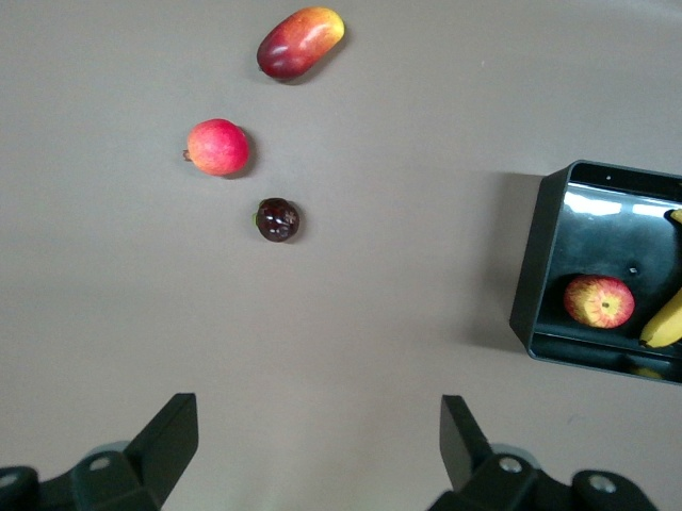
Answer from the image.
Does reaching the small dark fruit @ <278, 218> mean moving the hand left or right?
left
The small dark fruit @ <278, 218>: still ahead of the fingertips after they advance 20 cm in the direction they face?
yes
